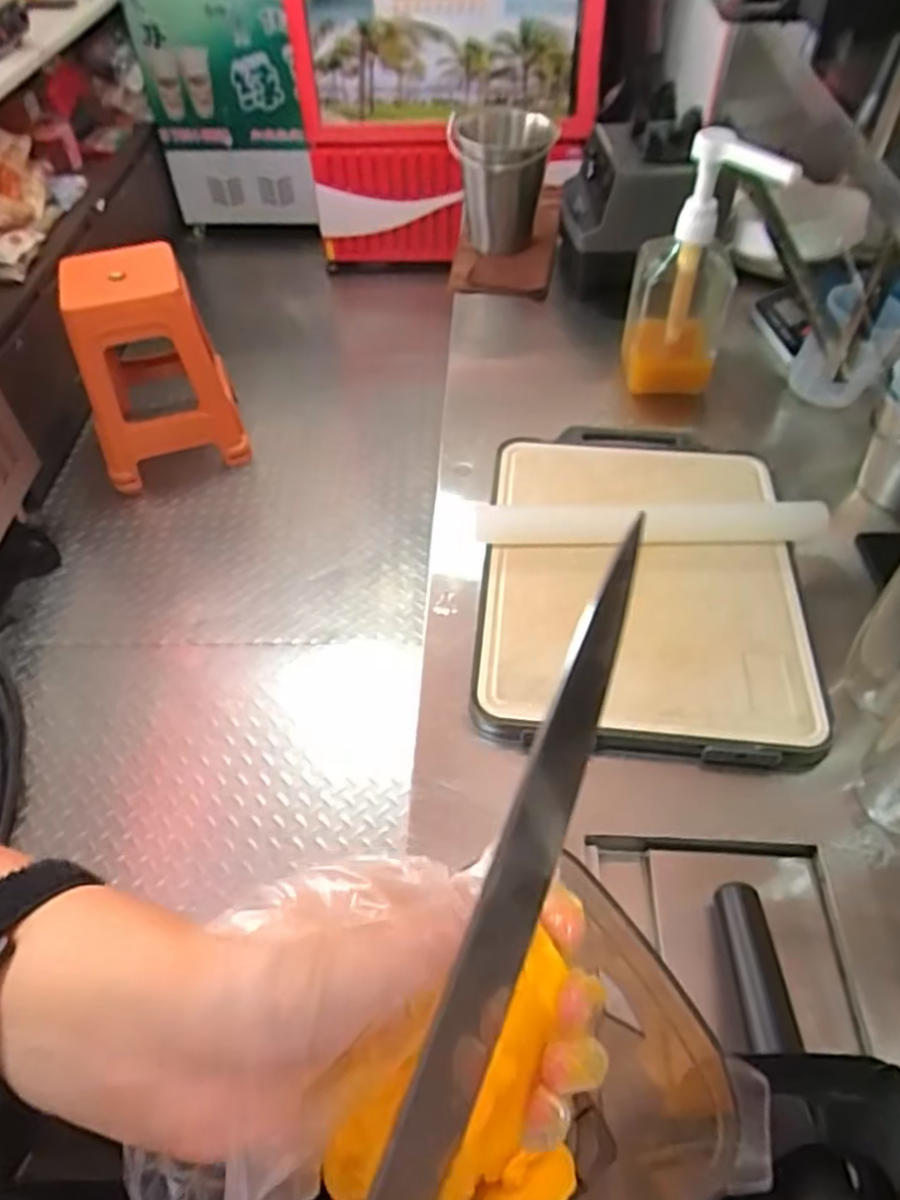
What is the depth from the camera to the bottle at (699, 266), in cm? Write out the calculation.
Edge pixels: (752, 145), (639, 397)
True span across the view ≈ 31.3 cm
Apparent span = sqrt((752 - 639)^2 + (397 - 145)^2) = 276 px
Focal length ≈ 740 px
Depth = focal length * true span / apparent span = 740 * 31.3 / 276 = 83.9 cm
